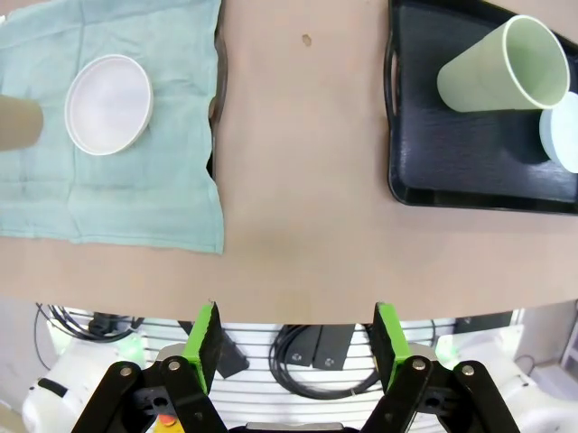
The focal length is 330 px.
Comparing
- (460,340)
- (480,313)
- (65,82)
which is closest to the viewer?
(65,82)

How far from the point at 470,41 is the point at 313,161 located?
27.7 cm

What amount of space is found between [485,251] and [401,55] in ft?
0.94

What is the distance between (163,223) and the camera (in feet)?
1.26

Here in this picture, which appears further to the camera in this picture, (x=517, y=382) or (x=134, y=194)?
(x=517, y=382)

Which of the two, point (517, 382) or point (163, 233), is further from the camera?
point (517, 382)

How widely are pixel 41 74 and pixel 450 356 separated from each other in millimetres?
879

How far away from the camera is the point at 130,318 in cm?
53.9

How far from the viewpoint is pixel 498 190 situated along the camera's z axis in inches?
15.32

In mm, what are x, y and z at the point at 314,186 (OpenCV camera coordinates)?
(25, -44, 383)

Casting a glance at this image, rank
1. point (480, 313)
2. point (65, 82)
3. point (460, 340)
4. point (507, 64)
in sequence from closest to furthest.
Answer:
point (507, 64) → point (65, 82) → point (480, 313) → point (460, 340)

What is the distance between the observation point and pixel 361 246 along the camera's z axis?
400 mm

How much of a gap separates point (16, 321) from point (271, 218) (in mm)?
676

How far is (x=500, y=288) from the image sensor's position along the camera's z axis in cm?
42.3

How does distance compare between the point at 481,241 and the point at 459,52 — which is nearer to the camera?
the point at 459,52

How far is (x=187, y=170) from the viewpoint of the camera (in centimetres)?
35.5

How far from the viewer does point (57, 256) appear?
38.8 cm

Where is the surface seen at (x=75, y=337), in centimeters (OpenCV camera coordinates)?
(-43.8, 23.0, 53.0)

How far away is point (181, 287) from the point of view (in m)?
0.40

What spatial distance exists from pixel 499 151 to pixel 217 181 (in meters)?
0.38

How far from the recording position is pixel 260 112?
363 mm

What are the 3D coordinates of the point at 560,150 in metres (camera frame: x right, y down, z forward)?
(0.355, -0.098, 0.325)

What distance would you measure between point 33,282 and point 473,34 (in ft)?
2.43
